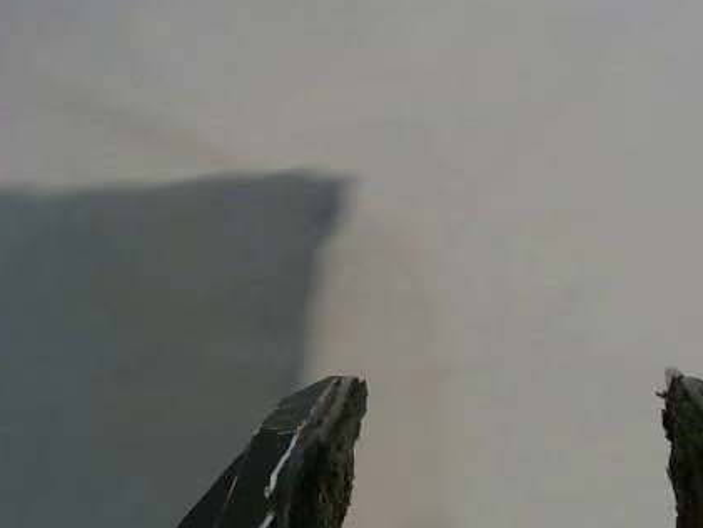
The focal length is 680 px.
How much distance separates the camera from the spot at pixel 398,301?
44.6 cm.
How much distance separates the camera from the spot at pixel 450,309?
43.7 cm.
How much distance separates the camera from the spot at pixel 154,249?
37.6 cm.
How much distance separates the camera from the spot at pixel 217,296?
35.6 cm.
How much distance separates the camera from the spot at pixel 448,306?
43.8 cm.
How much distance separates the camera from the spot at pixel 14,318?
35.7 cm.
